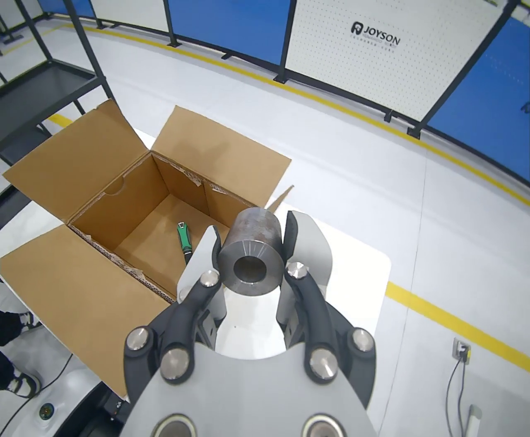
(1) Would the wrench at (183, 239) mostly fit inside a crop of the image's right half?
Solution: no
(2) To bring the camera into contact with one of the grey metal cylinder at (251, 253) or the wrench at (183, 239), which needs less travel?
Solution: the grey metal cylinder
